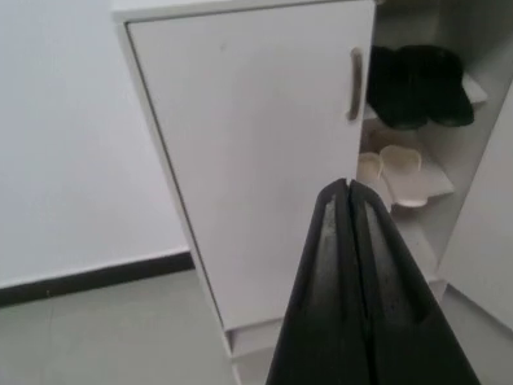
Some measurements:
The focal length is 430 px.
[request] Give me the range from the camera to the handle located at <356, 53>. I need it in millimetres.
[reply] About 447 mm.
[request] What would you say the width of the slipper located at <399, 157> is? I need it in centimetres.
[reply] About 7.1 cm.
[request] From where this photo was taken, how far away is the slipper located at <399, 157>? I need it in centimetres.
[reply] About 83.1 cm.
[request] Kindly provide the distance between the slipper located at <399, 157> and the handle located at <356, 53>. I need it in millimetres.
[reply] About 407 mm.
